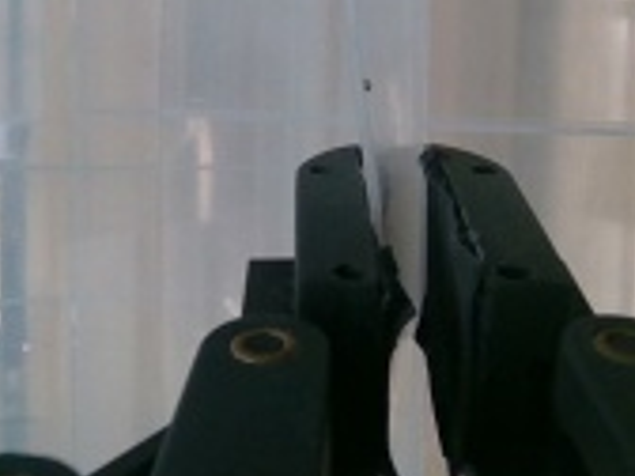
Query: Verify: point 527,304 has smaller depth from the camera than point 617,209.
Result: yes
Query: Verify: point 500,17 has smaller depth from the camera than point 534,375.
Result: no
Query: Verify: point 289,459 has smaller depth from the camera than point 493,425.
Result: yes
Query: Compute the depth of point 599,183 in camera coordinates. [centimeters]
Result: Along the camera's viewing axis, point 599,183 is 27.8 centimetres out.
